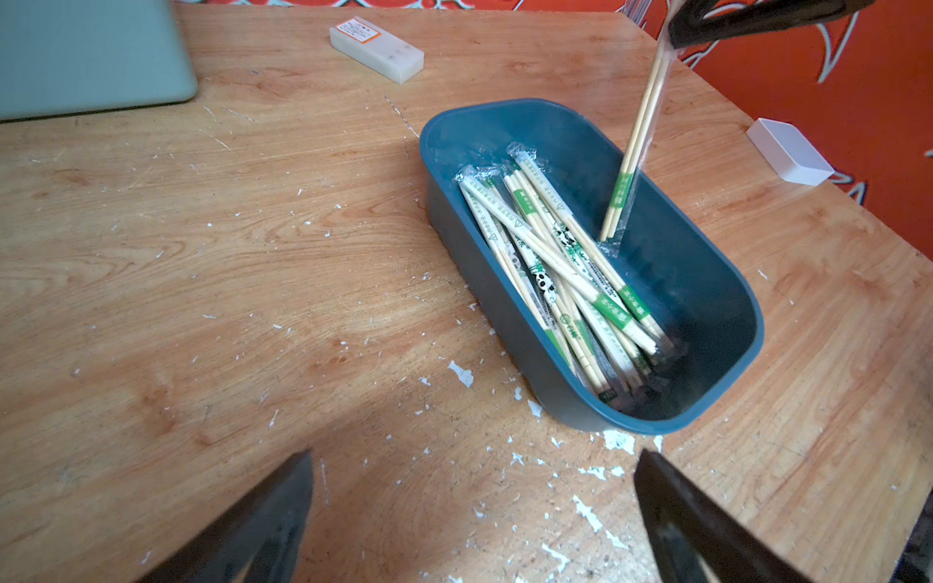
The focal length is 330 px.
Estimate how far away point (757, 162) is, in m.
0.460
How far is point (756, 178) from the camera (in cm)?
43.6
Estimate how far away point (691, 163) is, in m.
0.418
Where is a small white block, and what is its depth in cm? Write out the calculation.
Pixel: (357, 37)
Edges: (336, 26), (418, 71)
Apparent size = √((418 - 336)² + (71 - 26)²) = 94 px
Physical size ≈ 10.3 cm
Depth = focal length × physical size / apparent size = 330 × 10.3 / 94 = 36.2 cm
